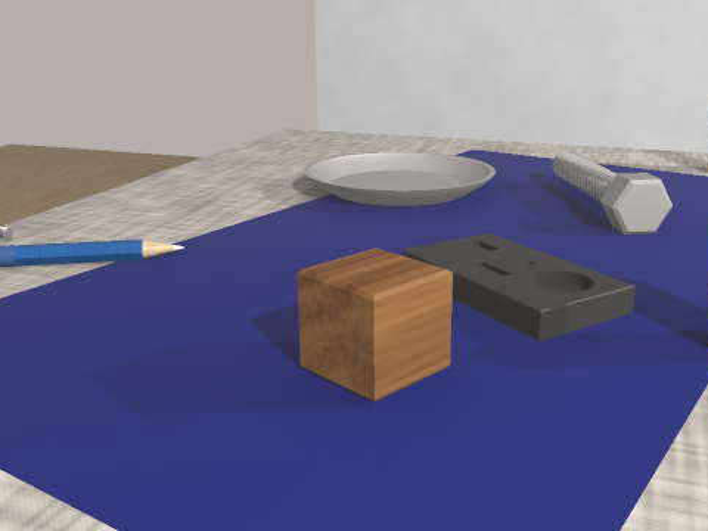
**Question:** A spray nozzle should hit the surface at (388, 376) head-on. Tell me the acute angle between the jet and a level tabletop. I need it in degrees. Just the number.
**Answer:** 0

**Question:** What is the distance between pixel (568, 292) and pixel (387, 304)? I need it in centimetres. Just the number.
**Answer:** 10

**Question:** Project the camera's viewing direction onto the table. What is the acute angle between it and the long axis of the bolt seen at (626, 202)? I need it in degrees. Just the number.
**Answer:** 5

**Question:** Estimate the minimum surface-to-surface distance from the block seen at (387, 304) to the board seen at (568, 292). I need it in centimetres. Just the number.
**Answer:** 4

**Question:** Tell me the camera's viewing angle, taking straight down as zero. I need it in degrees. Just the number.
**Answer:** 72

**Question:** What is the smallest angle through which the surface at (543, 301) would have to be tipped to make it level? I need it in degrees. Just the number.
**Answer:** 1

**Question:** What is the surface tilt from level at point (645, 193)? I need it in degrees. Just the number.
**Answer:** 90

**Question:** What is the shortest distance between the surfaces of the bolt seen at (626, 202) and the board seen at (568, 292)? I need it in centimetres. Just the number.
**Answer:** 8

